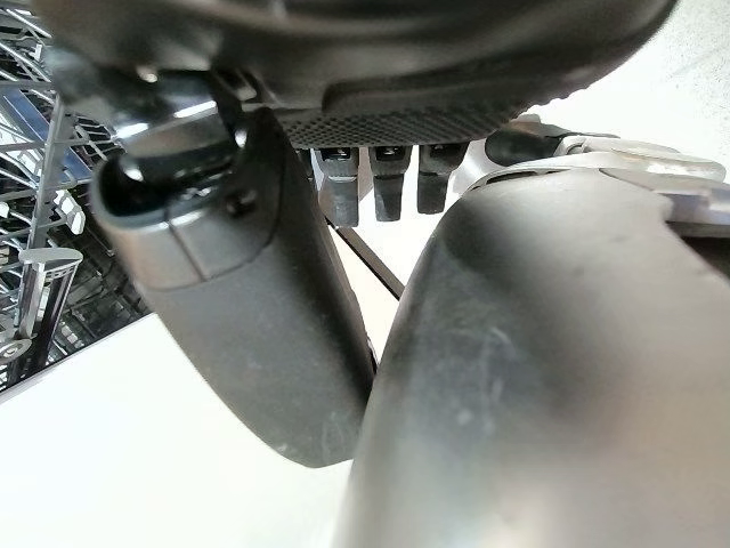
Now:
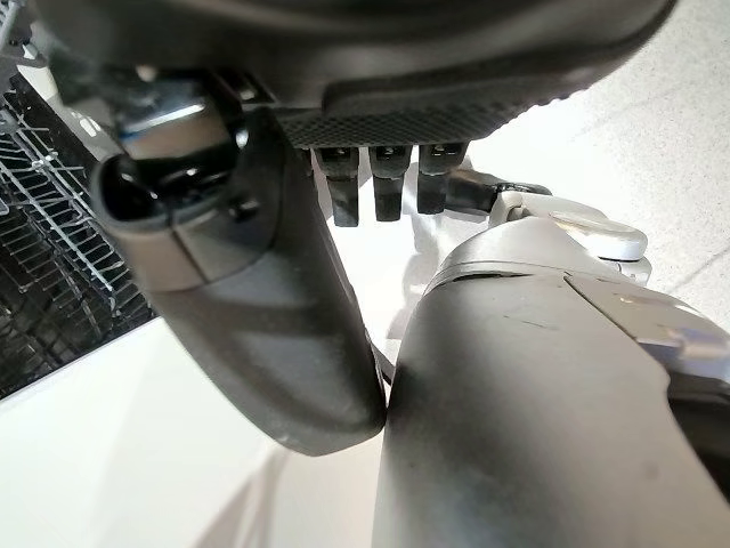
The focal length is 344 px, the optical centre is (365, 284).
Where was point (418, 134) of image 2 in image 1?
on the gripper
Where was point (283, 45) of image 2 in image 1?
on the gripper
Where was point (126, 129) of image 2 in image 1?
on the gripper
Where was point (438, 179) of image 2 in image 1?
on the gripper
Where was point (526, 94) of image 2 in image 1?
on the gripper
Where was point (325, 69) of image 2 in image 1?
on the gripper
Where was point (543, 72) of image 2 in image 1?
on the gripper
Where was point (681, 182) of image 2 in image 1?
out of view
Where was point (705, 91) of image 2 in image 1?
out of view
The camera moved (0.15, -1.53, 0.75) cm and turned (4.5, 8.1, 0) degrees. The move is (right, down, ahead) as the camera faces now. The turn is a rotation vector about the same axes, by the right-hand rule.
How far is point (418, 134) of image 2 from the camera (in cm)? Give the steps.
Same point in image 1: it moves with the camera, so can't triangulate
Depth by eye ≈ 7.9 cm
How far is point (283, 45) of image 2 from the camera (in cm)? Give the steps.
Same point in image 1: it moves with the camera, so can't triangulate
Depth by eye ≈ 4.5 cm
